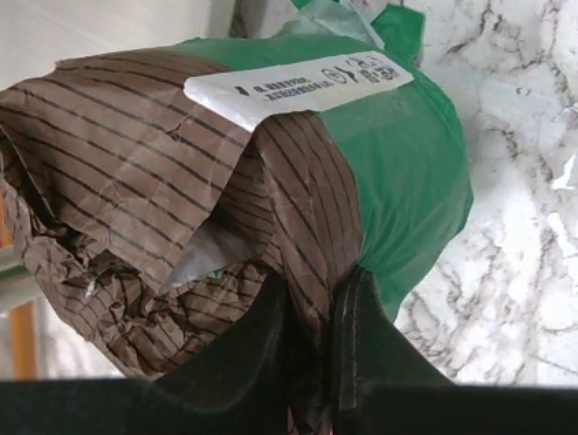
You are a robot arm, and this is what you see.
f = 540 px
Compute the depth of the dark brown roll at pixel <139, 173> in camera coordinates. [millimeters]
108 mm.
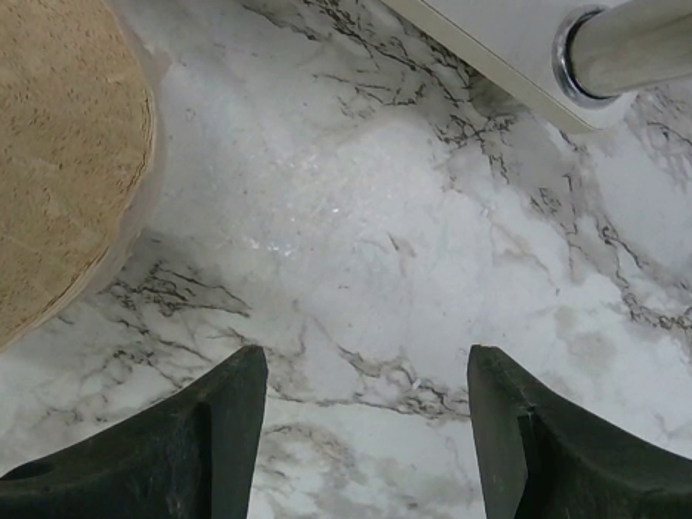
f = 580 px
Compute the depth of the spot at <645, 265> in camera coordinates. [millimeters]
274 mm.
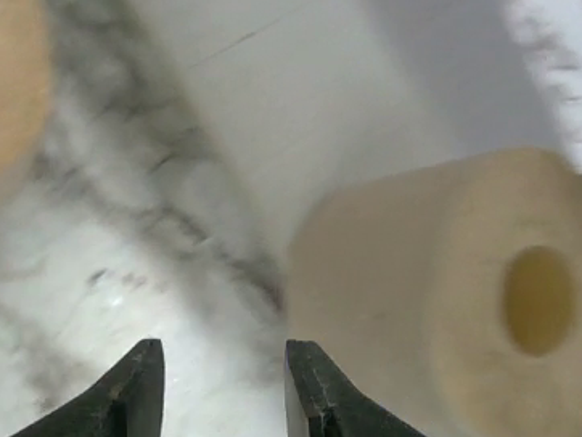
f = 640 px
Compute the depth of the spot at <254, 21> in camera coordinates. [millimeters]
315 mm.
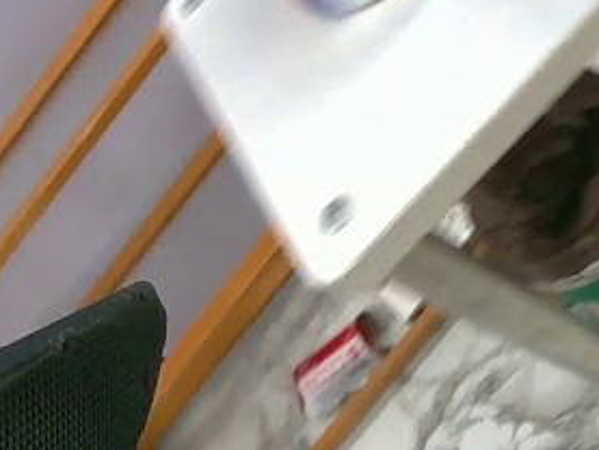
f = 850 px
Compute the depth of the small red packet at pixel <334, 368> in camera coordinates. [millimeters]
675 mm.
